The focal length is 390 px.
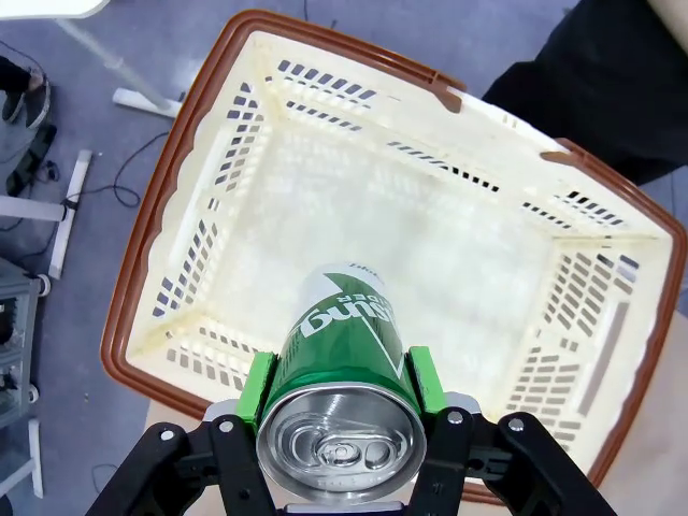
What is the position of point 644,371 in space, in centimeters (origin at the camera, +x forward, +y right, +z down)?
(23.1, 23.6, 8.2)

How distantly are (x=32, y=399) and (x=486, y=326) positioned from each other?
66.74 inches

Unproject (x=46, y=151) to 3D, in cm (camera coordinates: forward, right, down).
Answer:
(121.7, -120.5, -46.8)

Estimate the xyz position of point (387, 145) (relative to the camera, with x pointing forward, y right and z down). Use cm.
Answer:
(37.6, 4.5, -12.0)

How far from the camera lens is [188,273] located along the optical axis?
0.319 metres

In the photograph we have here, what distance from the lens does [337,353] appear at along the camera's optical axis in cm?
11.9

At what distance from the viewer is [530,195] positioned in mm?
333

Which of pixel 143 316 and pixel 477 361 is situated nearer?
pixel 143 316

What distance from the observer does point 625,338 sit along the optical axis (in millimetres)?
265

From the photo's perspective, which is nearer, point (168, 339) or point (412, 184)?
point (168, 339)

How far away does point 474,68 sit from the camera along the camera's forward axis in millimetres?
1291

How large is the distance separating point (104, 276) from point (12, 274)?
1.236 ft

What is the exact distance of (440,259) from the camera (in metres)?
0.424

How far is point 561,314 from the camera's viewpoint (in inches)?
14.79

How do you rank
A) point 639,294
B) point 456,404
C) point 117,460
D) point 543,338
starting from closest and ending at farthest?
point 456,404 → point 639,294 → point 543,338 → point 117,460

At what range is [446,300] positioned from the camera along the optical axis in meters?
0.426

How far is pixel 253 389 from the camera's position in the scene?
0.404 feet

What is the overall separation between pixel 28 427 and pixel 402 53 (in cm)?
221.1

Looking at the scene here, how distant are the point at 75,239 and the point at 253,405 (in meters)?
1.492

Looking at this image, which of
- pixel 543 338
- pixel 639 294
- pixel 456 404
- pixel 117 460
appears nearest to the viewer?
pixel 456 404

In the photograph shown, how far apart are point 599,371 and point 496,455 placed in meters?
0.271

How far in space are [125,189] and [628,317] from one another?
4.749ft

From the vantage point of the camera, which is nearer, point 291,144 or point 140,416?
point 291,144
